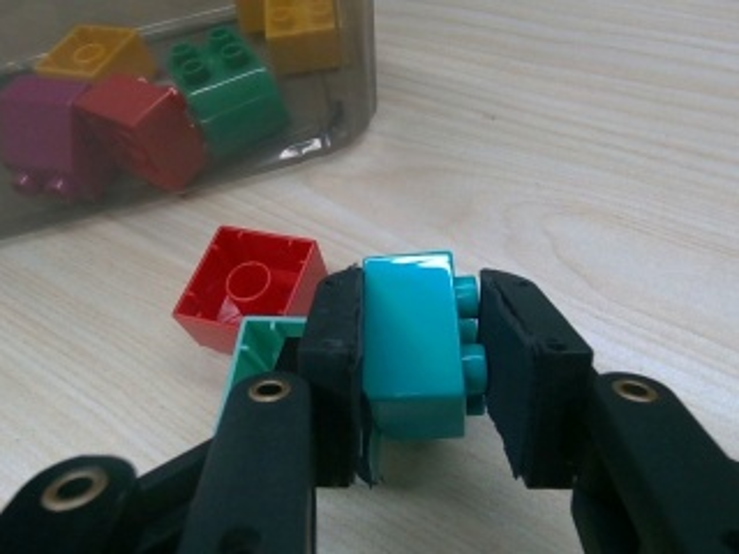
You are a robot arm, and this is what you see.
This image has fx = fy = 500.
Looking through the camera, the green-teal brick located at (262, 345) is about 11.0 cm away.
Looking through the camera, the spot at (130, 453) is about 14.0 cm away.
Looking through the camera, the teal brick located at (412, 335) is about 9.1 cm away.
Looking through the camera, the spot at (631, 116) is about 18.8 cm away.
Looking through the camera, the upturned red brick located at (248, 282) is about 14.6 cm away.
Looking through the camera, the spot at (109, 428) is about 14.5 cm away.
